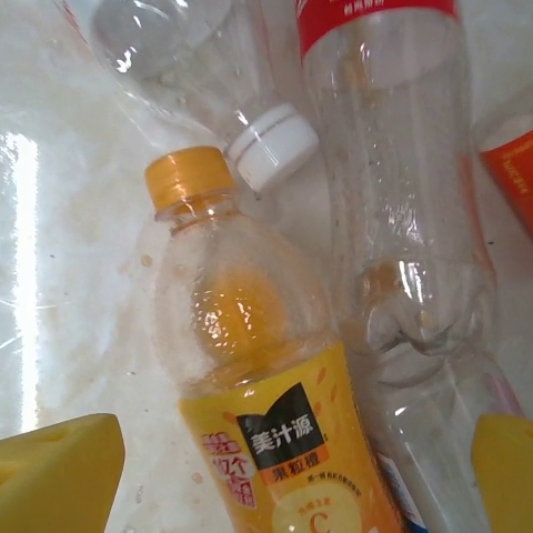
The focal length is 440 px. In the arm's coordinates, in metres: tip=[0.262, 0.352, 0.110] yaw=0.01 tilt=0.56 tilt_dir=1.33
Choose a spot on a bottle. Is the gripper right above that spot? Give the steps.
Bottle: at (248, 344)
Going straight down, the gripper lands at: (279, 402)
Error right in the picture ≈ -0.009 m
Error up in the picture ≈ 0.017 m
Picture right, in the arm's axes = (cos(yaw), sin(yaw)) = (cos(0.01), sin(0.01)) = (1.000, 0.010)
Picture up, in the arm's axes = (-sin(yaw), cos(yaw)) = (-0.010, 1.000)
Move = error right × picture right + error up × picture up = -0.009 × (1.000, 0.010) + 0.017 × (-0.010, 1.000) = (-0.009, 0.017) m
Goal = tip + move = (0.262, 0.352) + (-0.009, 0.017) = (0.253, 0.369) m
Length of the move = √((-0.009)² + 0.017²) = 0.019 m
Lined up (within 0.02 m)? 0.019 < 0.02, so yes
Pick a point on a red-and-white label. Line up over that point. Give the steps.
Red-and-white label: at (317, 16)
Going straight down, the gripper lands at: (279, 402)
Error right in the picture ≈ 0.014 m
Error up in the picture ≈ 0.133 m
Picture right, in the arm's axes = (cos(yaw), sin(yaw)) = (cos(0.01), sin(0.01)) = (1.000, 0.010)
Picture up, in the arm's axes = (-sin(yaw), cos(yaw)) = (-0.010, 1.000)
Move = error right × picture right + error up × picture up = 0.014 × (1.000, 0.010) + 0.133 × (-0.010, 1.000) = (0.013, 0.133) m
Goal = tip + move = (0.262, 0.352) + (0.013, 0.133) = (0.275, 0.485) m
Length of the move = √(0.013² + 0.133²) = 0.134 m
Already lined up (within 0.02 m)? 0.134 ≥ 0.02, so no
